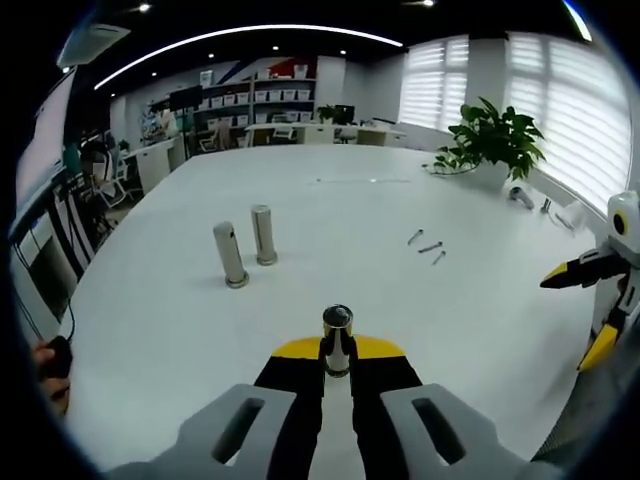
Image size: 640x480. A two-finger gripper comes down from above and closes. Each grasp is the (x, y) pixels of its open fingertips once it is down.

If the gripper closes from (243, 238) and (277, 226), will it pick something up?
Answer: Yes

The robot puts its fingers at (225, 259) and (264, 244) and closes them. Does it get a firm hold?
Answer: No

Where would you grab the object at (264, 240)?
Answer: [[244, 237], [282, 231]]

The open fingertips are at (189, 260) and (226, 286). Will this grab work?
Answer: No

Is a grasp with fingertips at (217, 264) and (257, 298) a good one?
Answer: No

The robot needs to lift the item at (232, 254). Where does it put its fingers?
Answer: [[210, 252], [251, 256]]

